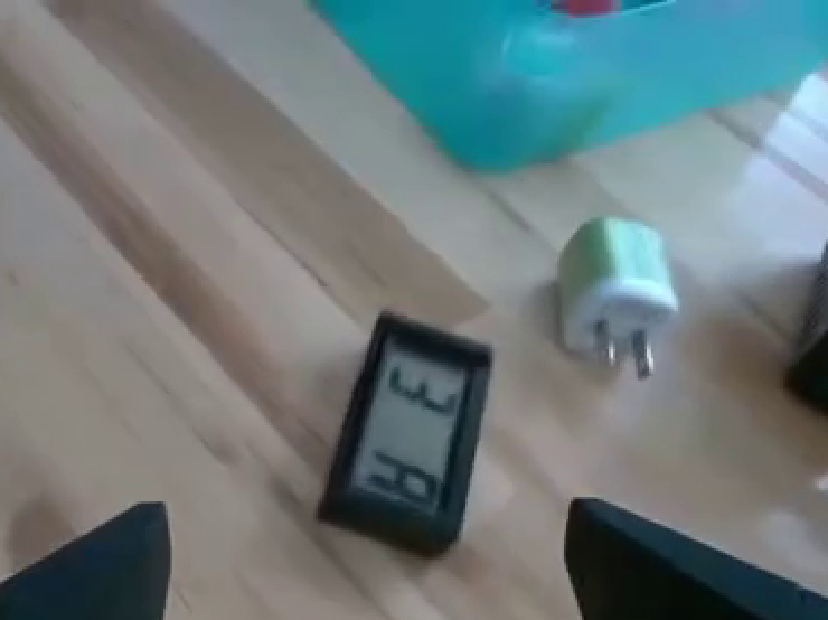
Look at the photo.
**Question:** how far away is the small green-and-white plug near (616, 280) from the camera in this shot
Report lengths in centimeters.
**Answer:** 21.4 cm.

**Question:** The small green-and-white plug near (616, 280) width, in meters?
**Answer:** About 0.039 m.

